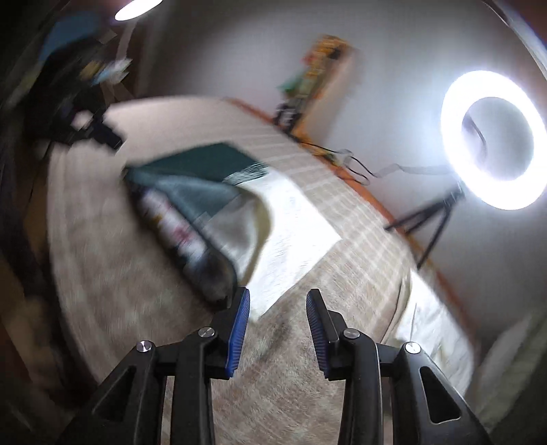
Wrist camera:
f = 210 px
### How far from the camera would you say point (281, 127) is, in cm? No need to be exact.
Around 55 cm

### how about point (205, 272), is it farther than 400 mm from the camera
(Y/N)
N

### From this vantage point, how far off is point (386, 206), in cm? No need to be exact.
Around 52 cm

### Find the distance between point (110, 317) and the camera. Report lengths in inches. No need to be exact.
Around 6 in

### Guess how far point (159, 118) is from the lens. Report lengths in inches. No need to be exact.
Around 15 in

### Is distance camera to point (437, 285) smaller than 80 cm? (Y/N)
Y

